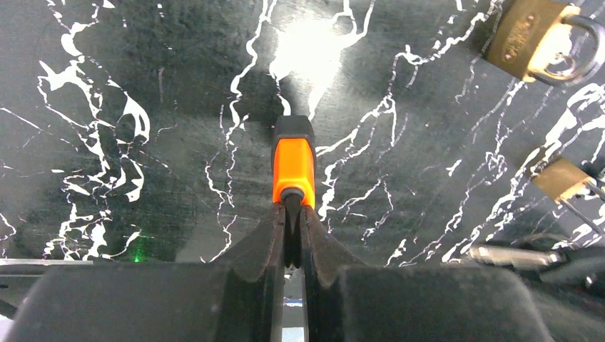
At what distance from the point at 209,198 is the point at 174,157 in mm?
41

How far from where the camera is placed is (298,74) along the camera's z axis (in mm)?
173

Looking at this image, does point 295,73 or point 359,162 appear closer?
point 295,73

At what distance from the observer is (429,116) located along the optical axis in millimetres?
206

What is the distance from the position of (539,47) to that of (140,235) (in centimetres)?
27.6

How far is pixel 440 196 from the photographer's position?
261mm

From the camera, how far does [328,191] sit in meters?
0.235

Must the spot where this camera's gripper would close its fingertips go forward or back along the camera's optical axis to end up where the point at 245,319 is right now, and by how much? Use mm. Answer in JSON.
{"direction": "back", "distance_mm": 102}

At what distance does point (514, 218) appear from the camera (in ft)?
0.984

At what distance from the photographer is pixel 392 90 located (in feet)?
0.621

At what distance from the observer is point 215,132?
0.617 feet

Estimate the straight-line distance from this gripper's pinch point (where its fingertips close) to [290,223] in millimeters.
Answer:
27

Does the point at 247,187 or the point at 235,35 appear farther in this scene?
the point at 247,187

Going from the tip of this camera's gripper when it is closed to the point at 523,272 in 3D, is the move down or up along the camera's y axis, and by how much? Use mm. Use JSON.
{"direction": "down", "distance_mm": 17}

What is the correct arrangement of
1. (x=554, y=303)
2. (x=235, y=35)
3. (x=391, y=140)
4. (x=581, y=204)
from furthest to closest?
(x=581, y=204) → (x=391, y=140) → (x=235, y=35) → (x=554, y=303)

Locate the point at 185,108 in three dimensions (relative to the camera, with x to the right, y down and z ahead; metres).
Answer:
(-0.063, -0.037, 0.175)

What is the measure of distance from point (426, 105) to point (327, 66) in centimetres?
7.4

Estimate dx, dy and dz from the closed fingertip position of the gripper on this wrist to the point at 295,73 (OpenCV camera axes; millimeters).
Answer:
(1, -74, 23)

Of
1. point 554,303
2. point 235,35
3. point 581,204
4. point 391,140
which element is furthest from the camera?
point 581,204

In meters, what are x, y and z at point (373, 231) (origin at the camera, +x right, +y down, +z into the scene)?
(0.069, 0.052, 0.277)

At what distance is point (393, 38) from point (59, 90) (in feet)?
0.589

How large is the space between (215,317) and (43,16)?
172 mm

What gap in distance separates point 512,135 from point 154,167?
25.7 centimetres

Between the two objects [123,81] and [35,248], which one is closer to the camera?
[123,81]

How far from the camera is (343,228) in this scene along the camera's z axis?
266 millimetres

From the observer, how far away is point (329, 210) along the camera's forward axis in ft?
0.816

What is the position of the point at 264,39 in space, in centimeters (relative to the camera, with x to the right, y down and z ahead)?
(-1.7, -6.9, 15.8)
